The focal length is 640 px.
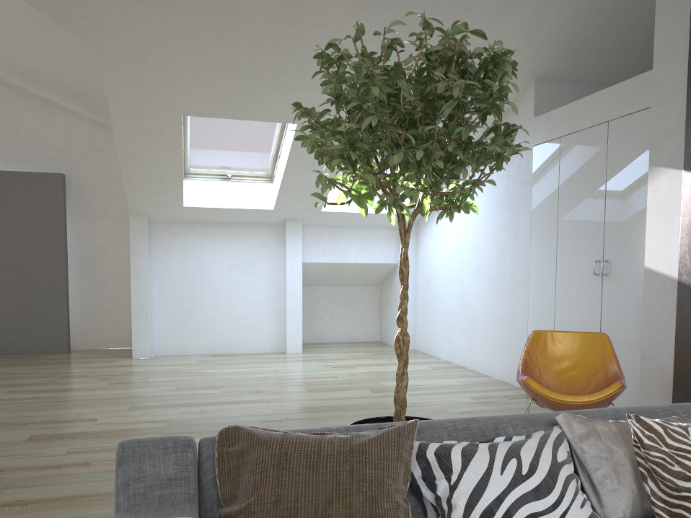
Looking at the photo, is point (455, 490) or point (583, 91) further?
point (583, 91)

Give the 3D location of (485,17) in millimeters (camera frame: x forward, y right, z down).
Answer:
(5112, 1090, -1869)

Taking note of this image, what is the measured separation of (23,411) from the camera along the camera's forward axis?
197 inches

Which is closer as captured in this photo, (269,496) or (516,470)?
(269,496)

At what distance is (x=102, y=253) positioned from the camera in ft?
28.4

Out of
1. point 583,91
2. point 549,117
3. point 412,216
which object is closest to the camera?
point 412,216

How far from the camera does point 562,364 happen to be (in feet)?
13.9

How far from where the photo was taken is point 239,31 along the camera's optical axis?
5.09 m

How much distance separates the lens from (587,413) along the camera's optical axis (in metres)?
2.03

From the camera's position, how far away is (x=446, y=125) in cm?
238

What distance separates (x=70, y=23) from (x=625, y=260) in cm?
436

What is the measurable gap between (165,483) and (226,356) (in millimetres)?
6474

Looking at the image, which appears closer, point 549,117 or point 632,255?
point 632,255

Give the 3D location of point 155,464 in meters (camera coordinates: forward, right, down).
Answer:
(1.66, -0.50, 0.54)

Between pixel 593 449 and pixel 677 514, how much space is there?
0.29m

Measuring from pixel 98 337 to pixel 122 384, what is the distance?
2.75 metres

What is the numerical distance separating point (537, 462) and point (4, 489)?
283 centimetres

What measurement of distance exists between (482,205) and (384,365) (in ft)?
6.89

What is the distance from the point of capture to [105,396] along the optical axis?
18.3 ft

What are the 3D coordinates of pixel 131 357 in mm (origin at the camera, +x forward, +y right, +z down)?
(7863, -2594, 1202)

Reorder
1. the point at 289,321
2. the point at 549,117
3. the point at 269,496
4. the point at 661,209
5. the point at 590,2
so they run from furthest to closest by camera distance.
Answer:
the point at 289,321
the point at 549,117
the point at 590,2
the point at 661,209
the point at 269,496

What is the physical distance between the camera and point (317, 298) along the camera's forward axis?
934 centimetres

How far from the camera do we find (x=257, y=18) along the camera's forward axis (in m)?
4.97
